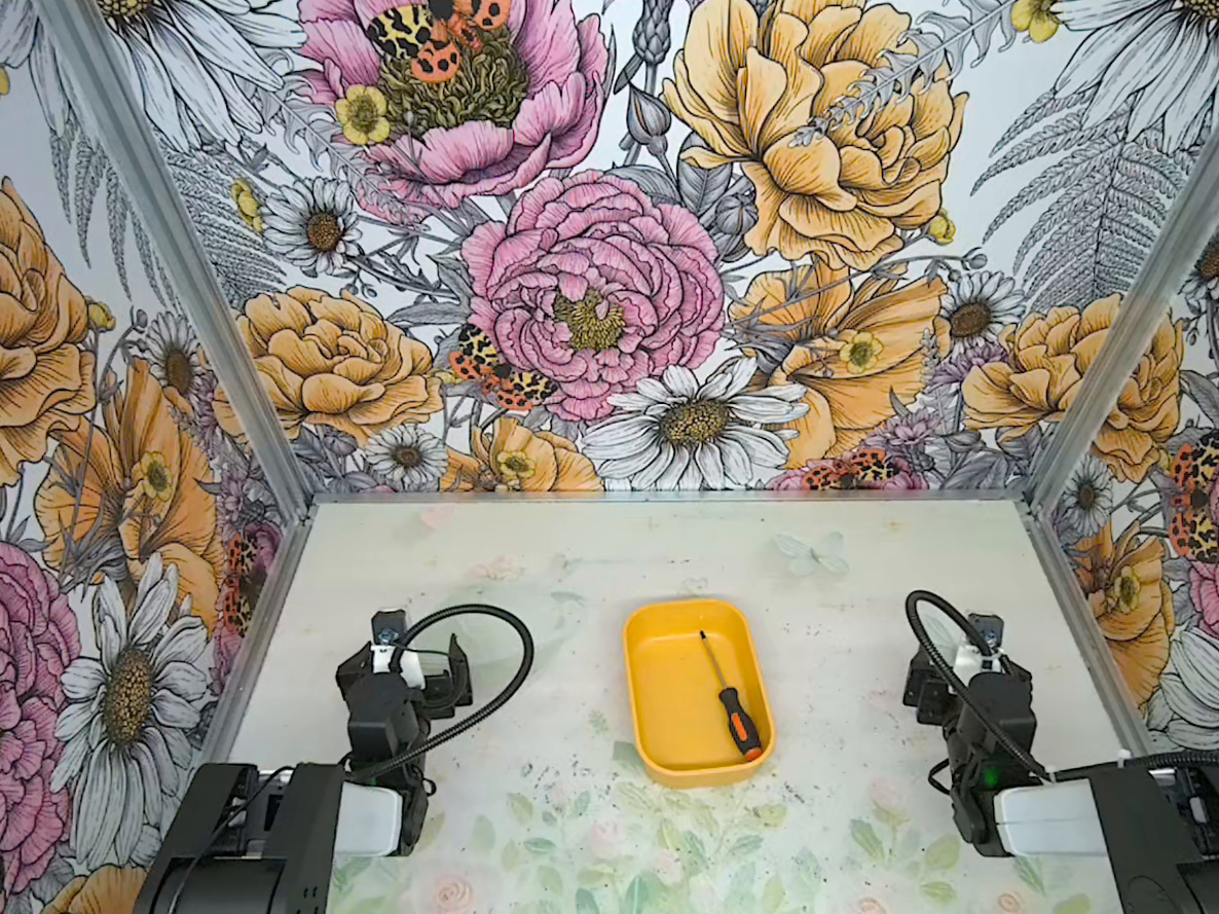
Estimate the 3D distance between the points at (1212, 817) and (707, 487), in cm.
85.5
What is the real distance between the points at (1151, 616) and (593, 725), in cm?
74.4
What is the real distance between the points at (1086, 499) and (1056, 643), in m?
0.236
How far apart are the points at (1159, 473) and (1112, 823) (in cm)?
67.6
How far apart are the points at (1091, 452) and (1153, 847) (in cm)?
84.2
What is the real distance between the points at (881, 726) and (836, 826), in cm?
15.1
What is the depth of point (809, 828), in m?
0.905
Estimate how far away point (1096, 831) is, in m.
0.567
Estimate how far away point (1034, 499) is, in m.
1.262
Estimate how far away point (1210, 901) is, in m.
0.455
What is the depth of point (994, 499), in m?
1.279
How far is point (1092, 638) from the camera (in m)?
1.127
